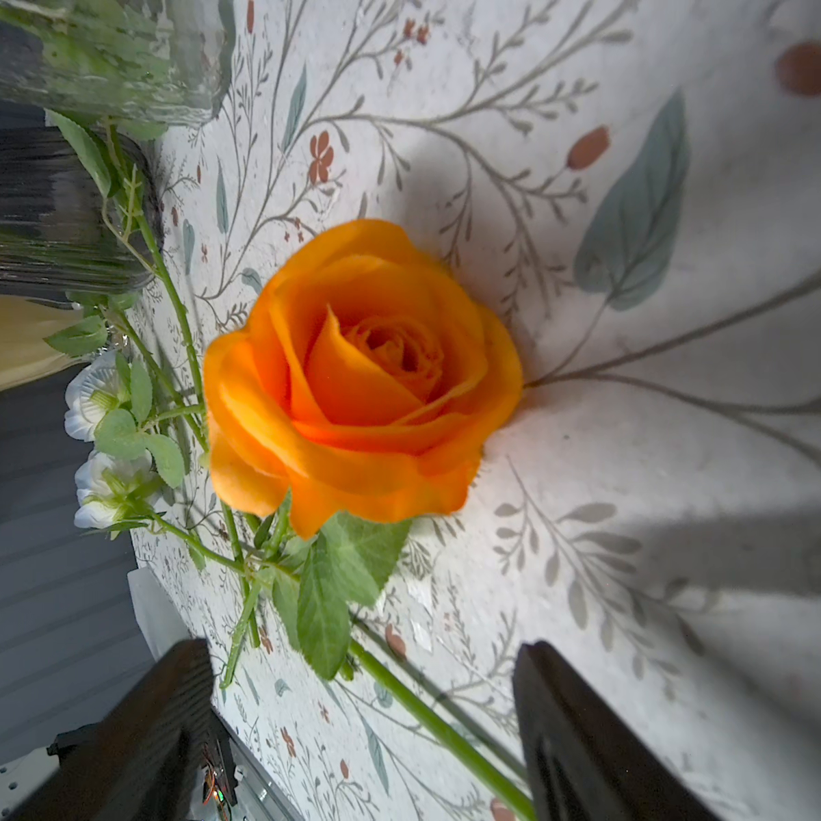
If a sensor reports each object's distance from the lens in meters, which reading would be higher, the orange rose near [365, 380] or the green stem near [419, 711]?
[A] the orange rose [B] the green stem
[B] the green stem
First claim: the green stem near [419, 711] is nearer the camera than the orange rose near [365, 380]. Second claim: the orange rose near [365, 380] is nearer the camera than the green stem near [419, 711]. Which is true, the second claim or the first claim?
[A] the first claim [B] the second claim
[B] the second claim
